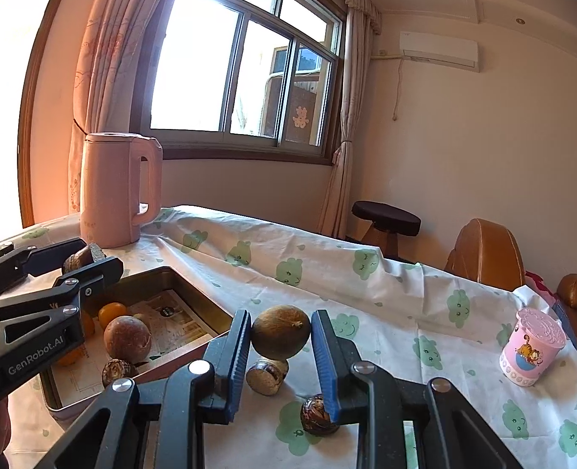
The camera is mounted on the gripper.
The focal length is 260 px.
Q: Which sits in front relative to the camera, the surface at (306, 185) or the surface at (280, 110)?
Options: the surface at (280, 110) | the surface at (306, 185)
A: the surface at (280, 110)
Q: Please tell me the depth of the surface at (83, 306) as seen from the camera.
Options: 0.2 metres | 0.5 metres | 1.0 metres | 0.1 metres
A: 0.2 metres
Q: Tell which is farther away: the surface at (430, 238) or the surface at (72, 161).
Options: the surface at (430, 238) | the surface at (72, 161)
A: the surface at (430, 238)
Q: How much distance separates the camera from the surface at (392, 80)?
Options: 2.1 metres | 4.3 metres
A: 2.1 metres
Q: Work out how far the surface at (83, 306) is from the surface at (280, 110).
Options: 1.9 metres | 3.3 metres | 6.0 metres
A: 1.9 metres
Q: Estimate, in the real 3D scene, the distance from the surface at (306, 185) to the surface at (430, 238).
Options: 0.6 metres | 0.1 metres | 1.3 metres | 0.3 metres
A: 1.3 metres
